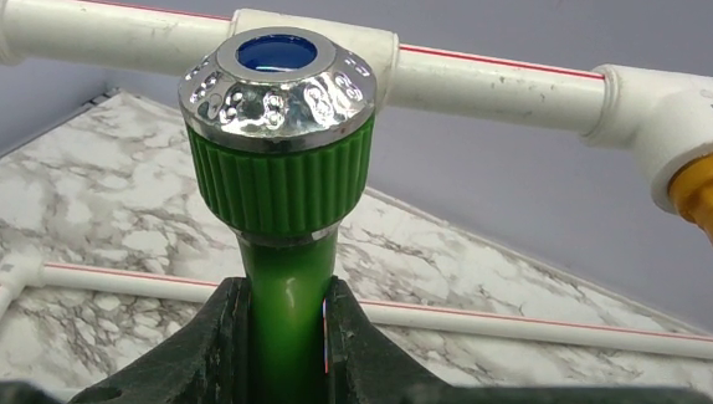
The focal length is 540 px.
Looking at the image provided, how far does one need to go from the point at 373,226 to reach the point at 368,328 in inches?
24.67

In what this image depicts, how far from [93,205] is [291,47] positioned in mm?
645

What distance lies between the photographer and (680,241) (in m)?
0.655

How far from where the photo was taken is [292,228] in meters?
0.109

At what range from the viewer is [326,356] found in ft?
0.418

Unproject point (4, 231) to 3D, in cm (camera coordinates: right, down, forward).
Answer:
(-41.8, 3.5, 60.1)

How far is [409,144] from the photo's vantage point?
735 millimetres

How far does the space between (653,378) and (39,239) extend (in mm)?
720

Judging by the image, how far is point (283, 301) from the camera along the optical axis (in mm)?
121

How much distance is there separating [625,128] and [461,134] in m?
0.485

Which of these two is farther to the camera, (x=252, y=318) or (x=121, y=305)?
(x=121, y=305)

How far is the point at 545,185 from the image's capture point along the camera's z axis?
68.7 cm

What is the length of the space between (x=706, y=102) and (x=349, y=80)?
16.5cm

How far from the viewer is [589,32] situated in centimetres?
57.5

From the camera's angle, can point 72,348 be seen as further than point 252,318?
Yes

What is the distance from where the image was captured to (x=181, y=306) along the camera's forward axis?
1.866 ft

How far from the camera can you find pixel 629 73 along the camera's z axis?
0.218 meters

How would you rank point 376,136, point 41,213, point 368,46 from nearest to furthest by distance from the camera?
point 368,46 → point 41,213 → point 376,136

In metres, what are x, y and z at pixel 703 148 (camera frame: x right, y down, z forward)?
(0.119, -0.018, 0.196)

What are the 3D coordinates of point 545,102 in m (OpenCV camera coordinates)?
(0.072, -0.038, 0.214)

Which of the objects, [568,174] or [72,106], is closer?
[568,174]

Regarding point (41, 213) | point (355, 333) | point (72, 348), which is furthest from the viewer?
point (41, 213)

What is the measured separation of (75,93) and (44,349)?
0.510 metres
